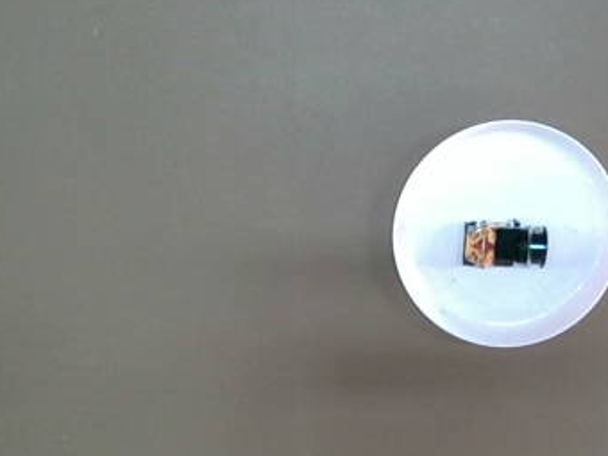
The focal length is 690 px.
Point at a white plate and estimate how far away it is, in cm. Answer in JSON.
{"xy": [503, 168], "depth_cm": 56.6}
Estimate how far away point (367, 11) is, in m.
0.54
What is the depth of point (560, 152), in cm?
55.8
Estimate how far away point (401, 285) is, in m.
0.59
